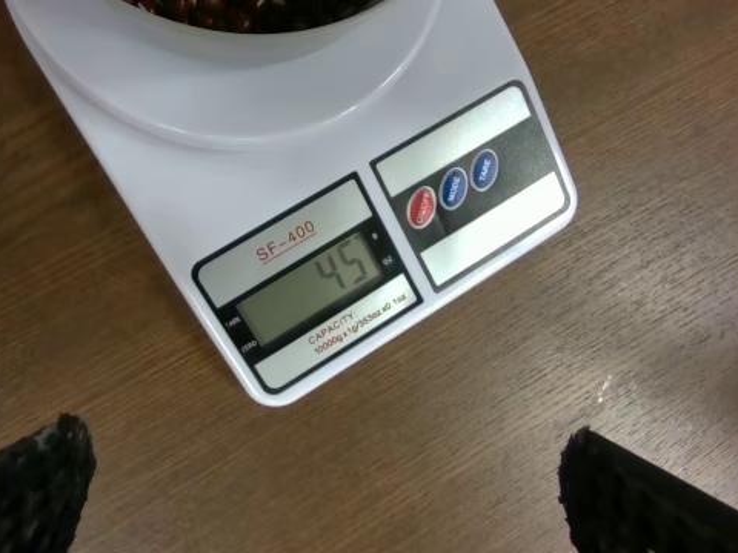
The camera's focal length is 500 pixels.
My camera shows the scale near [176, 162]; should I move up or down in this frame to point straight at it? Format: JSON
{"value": "up"}
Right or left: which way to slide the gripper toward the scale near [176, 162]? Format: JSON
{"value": "left"}
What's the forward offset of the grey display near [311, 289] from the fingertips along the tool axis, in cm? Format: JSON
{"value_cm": 8.9}
